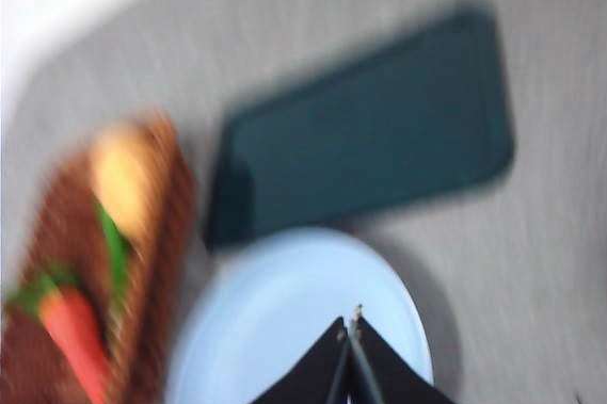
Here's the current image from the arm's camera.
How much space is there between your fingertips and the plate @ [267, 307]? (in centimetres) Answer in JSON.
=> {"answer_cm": 25.6}
